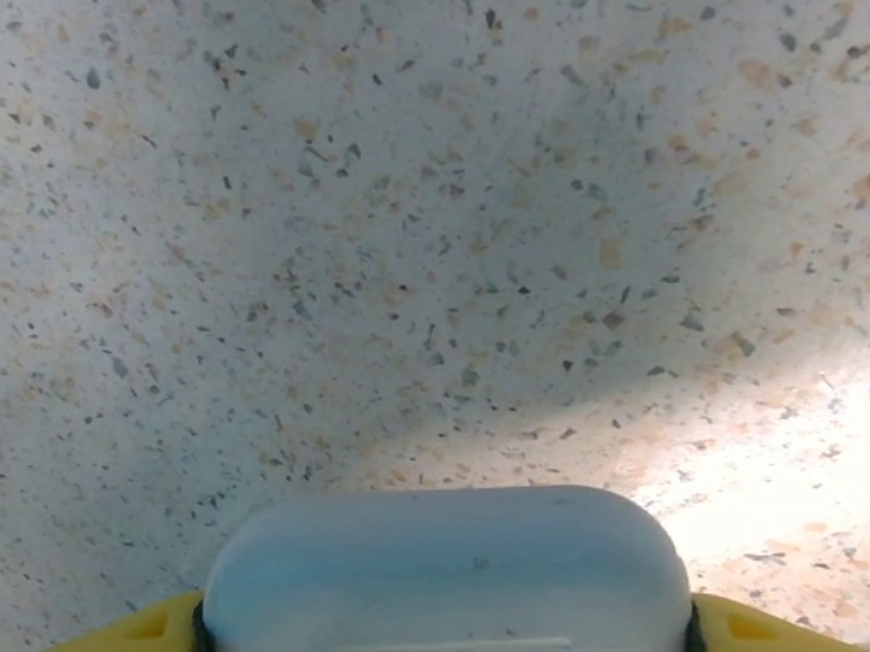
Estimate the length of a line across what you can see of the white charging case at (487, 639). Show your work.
Real size ≈ 5.4 cm
Endpoints: (214, 639), (682, 639)
Apparent size = 682 - 214 = 468 px
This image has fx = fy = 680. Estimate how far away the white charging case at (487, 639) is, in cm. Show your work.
Depth = focal length * real size / apparent size = 680 * 5.4 / 468 = 7.8 cm
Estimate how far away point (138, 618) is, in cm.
8.4
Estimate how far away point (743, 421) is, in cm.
11.5
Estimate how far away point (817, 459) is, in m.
0.11
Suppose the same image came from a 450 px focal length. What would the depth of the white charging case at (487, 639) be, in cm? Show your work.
Depth = focal length * real size / apparent size = 450 * 5.4 / 468 = 5.2 cm
